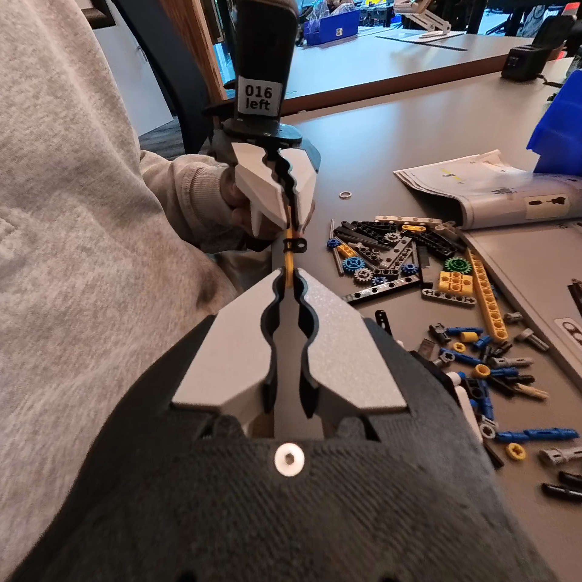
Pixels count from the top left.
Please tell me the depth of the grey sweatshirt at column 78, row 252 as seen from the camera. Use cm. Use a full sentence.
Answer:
Relative to the camera, the grey sweatshirt at column 78, row 252 sits at a depth of 17.4 centimetres.
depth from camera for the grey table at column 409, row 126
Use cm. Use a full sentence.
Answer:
From the look of it, the grey table at column 409, row 126 is 47.6 centimetres from the camera.
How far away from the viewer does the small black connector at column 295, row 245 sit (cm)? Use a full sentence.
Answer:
The photo places the small black connector at column 295, row 245 at a depth of 15.0 centimetres.
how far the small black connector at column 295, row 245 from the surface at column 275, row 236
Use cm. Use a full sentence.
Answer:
A string stretched from the small black connector at column 295, row 245 to the surface at column 275, row 236 would measure 13.5 centimetres.
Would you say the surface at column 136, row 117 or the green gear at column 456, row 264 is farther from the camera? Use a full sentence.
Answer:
Of the surface at column 136, row 117 and the green gear at column 456, row 264, the more distant from the viewpoint is the surface at column 136, row 117.
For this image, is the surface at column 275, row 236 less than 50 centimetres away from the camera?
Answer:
yes
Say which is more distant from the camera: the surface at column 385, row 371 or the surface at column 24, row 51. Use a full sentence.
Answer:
As for the surface at column 385, row 371 and the surface at column 24, row 51, the farther away is the surface at column 24, row 51.
